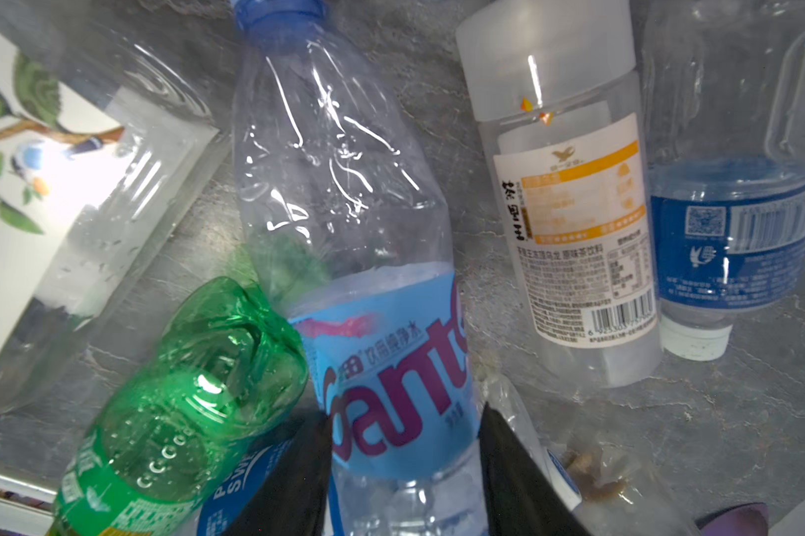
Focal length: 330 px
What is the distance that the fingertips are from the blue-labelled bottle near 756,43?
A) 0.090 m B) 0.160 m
B
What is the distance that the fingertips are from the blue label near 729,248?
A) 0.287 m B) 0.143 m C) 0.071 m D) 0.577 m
B
